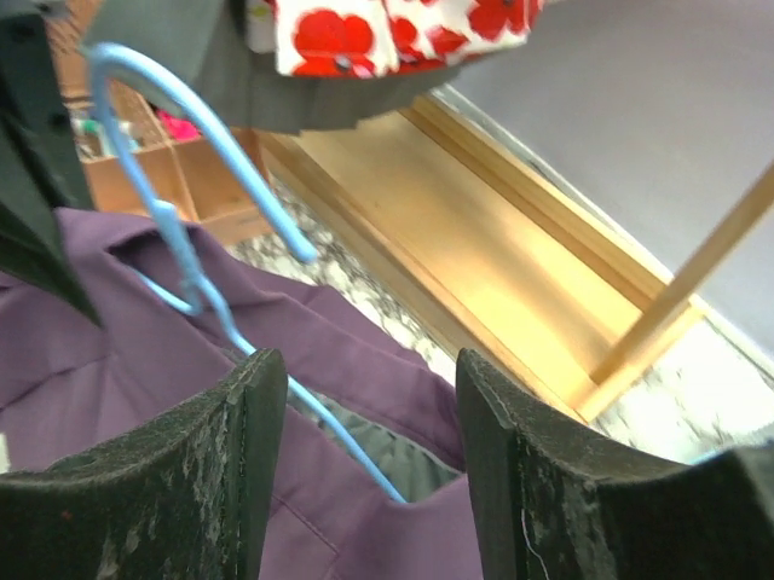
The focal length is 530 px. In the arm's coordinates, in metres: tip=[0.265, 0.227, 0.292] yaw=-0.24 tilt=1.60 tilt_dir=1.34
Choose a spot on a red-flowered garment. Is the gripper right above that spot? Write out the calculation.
Red-flowered garment: at (364, 39)
Going straight down, the gripper lands: below the image
Offset right in the image ≈ -0.006 m
Offset up in the image ≈ 0.251 m
Image right, in the arm's axes = (cos(yaw), sin(yaw)) = (cos(-0.24), sin(-0.24)) = (0.971, -0.238)
Image up, in the arm's axes = (-sin(yaw), cos(yaw)) = (0.238, 0.971)
Move = offset right · image right + offset up · image up = -0.006 · (0.971, -0.238) + 0.251 · (0.238, 0.971) = (0.054, 0.245) m
Target = tip + move = (0.265, 0.227) + (0.054, 0.245) = (0.319, 0.472) m
Distance to move = √(0.054² + 0.245²) = 0.251 m
Lined up (within 0.02 m)? 0.251 ≥ 0.02, so no
